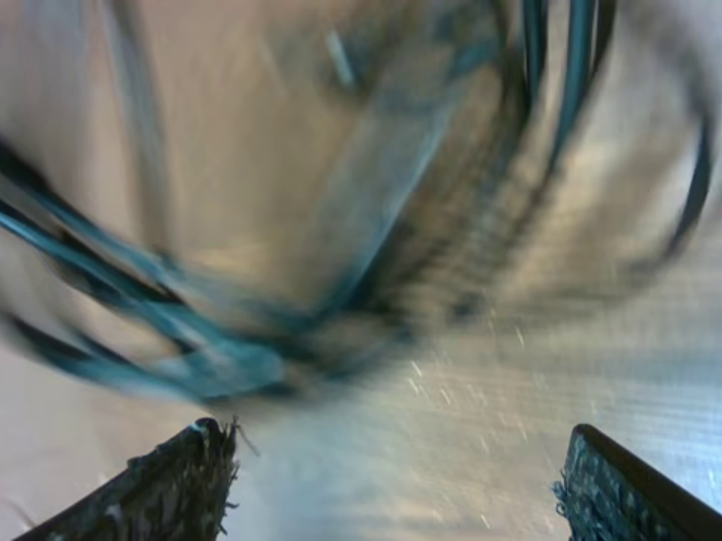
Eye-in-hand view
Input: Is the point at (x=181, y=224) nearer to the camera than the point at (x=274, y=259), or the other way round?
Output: The point at (x=274, y=259)
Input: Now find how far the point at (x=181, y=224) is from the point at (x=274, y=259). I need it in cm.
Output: 13.1 cm
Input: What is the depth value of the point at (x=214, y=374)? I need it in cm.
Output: 42.5 cm
